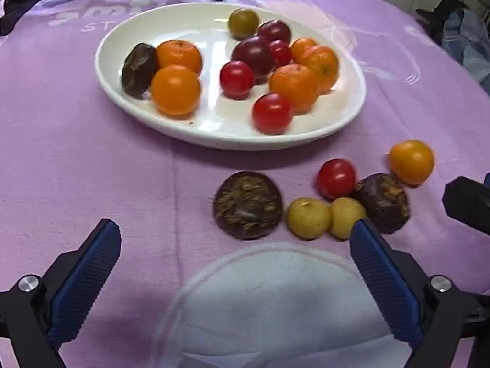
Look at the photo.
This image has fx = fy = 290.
(1) Not the length, the width: how wide is the dark brown fruit at (248, 208)? Reply in plain English.
Solution: The breadth of the dark brown fruit at (248, 208) is about 4.1 centimetres.
(2) Can you tell how far the white plate is from the camera? Reply in plain English.
Solution: The range from the camera to the white plate is 23.2 centimetres.
(3) distance camera the dark brown fruit at (248, 208)
Reply in plain English.
Solution: The estimated depth of the dark brown fruit at (248, 208) from the camera is 16.7 centimetres.
